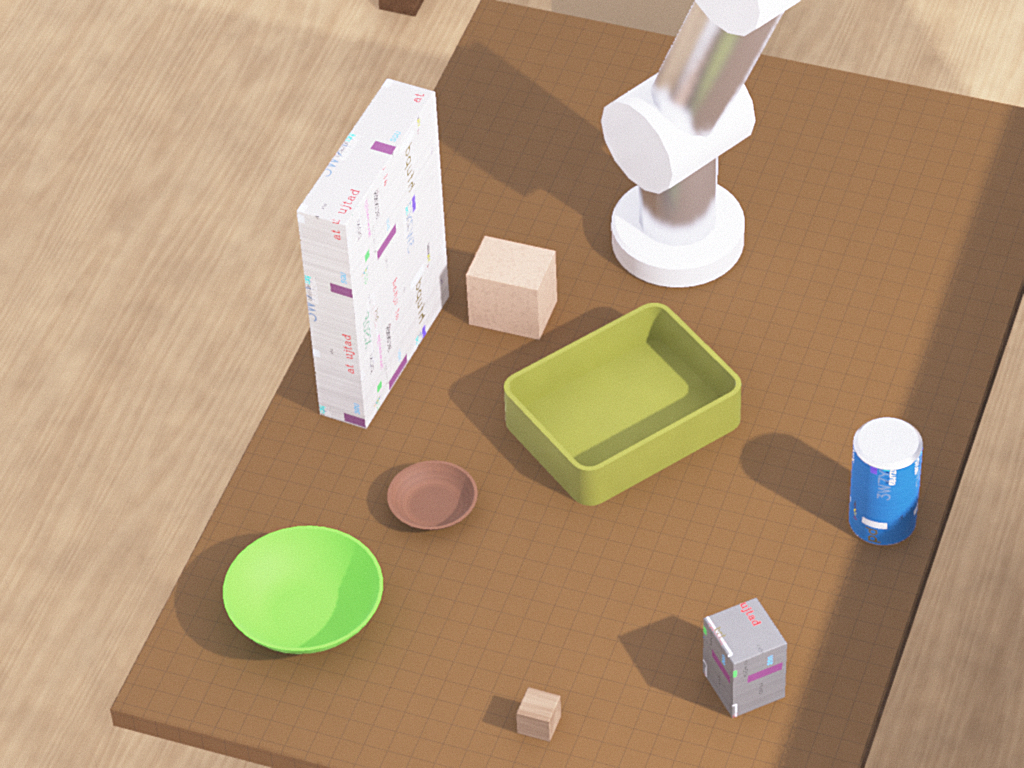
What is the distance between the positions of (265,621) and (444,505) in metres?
0.22

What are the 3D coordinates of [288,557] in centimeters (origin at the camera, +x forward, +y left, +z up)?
(333.5, 21.9, -17.0)

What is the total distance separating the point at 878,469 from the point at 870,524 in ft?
0.27

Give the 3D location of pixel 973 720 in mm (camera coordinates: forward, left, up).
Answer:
(3955, -535, -390)

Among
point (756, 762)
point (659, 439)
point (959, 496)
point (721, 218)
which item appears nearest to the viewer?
point (756, 762)

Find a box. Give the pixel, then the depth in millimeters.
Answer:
(744,657), 3150 millimeters

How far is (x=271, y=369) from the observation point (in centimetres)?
436.8

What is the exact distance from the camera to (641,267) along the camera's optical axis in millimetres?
3580

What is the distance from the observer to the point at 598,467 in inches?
132.00

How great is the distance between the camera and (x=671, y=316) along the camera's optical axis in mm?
3488

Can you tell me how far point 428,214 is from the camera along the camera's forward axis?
136.18 inches

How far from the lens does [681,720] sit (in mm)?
3208

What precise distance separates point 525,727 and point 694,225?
0.64 m

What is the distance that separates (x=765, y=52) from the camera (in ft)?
15.55

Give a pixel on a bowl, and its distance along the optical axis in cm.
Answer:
(303, 589), 332.5 cm

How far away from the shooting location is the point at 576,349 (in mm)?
3469

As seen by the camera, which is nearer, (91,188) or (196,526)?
(196,526)

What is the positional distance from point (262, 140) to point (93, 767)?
1057 mm

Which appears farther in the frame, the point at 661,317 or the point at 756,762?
the point at 661,317
